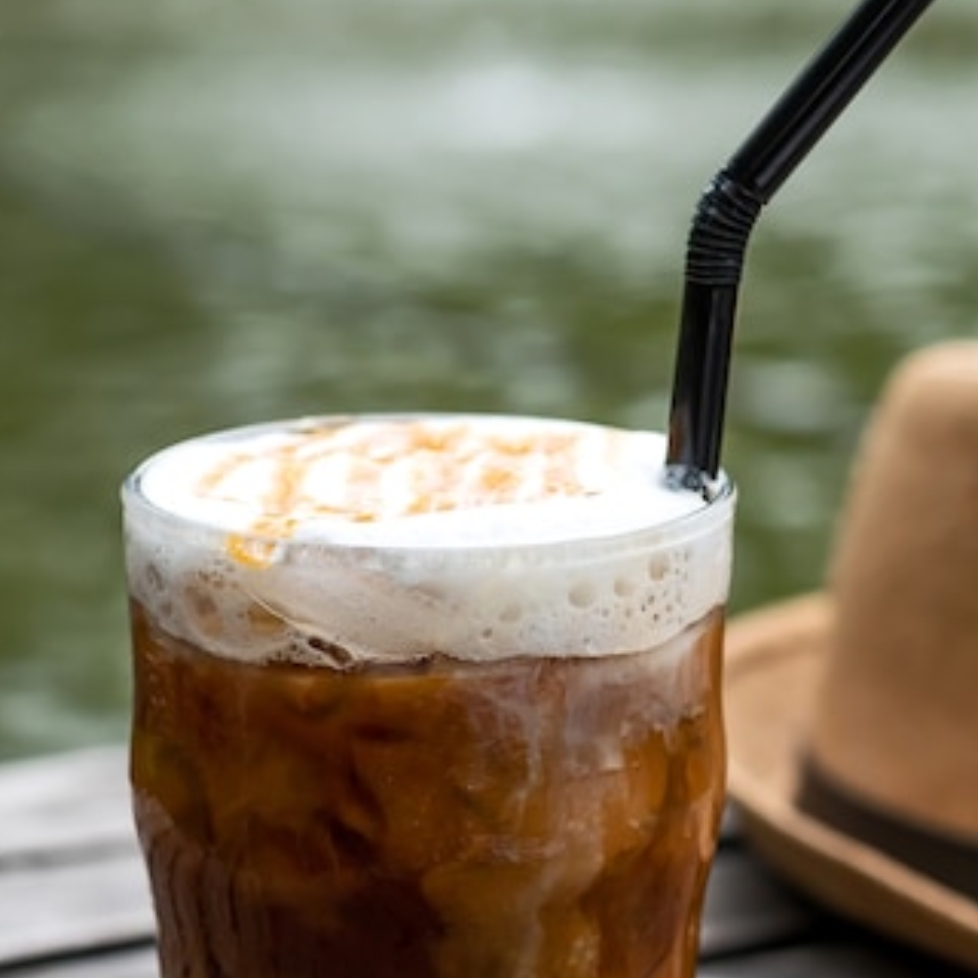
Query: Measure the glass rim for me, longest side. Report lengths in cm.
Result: about 8.0 centimetres
